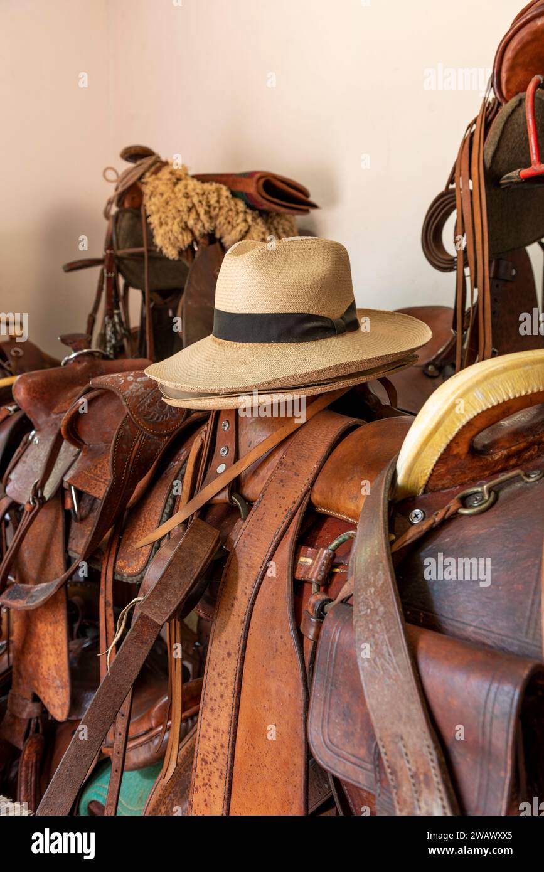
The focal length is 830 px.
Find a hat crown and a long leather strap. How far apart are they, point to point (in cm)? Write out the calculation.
Hat crown: pixel (285, 278), depth ~ 97.7 cm
Long leather strap: pixel (241, 606), depth ~ 92.1 cm
Difference across the image ~ 37.6 cm
Depth difference = 97.7 - 92.1 = 5.6 cm
Distance = sqrt(difference across the image**2 + depth difference**2) = sqrt(37.6**2 + 5.6**2) = 38.0 cm
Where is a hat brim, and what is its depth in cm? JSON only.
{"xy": [289, 358], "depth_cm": 96.3}
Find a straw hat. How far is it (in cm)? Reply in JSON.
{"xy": [287, 328], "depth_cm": 98.1}
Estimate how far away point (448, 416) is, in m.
0.796
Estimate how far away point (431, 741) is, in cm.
67.6
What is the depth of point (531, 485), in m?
0.774
